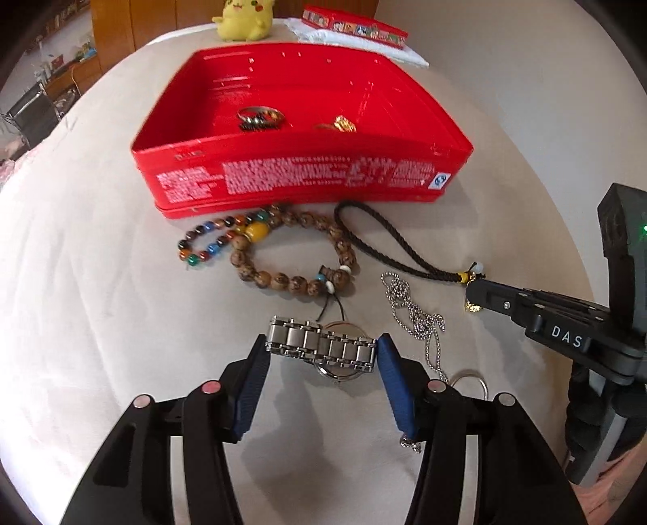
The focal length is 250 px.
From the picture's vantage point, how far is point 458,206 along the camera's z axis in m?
0.22

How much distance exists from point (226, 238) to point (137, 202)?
0.10 meters

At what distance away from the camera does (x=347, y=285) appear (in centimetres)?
16.4

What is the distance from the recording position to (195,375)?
124mm

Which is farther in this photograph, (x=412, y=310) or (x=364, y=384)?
(x=412, y=310)

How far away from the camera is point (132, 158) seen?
0.580 feet

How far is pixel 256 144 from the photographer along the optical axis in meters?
0.12

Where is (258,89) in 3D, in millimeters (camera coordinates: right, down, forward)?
(-86, -242, 250)

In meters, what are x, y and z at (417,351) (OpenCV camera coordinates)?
(0.063, 0.052, 0.153)

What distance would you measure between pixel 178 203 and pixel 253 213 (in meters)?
0.06

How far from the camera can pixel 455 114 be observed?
0.33 meters

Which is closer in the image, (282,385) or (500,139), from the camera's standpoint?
(282,385)

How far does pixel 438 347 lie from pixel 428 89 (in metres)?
0.49

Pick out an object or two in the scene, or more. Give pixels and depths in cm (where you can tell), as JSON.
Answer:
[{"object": "red tin", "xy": [303, 178], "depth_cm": 15.7}, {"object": "ball chain", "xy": [413, 311]}, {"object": "silver watch", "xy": [324, 347], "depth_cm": 11.6}]

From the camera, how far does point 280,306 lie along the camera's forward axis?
0.493 feet

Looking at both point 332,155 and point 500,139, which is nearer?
point 332,155

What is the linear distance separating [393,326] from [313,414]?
7.6 centimetres

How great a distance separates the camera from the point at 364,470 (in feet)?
0.38
